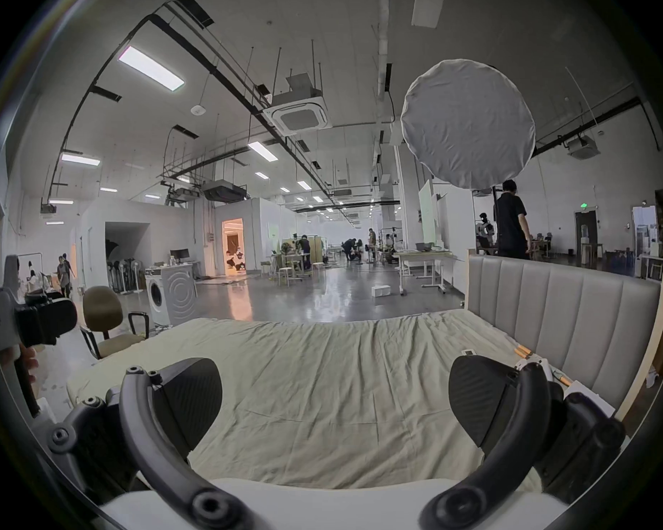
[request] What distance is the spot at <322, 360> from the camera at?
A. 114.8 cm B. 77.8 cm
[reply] B
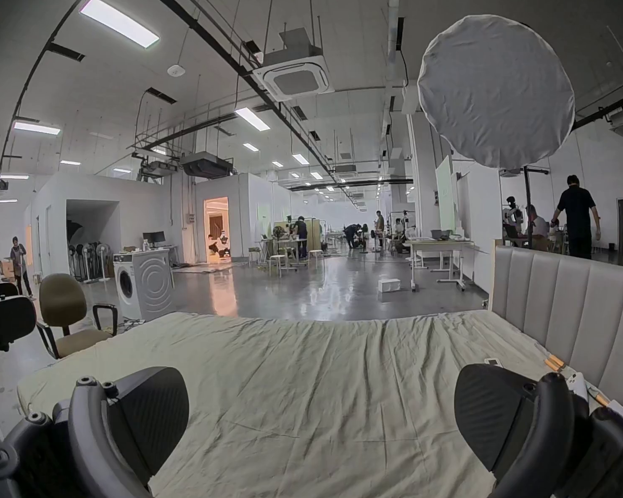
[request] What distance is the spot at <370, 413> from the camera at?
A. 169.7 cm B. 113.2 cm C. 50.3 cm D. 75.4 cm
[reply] C
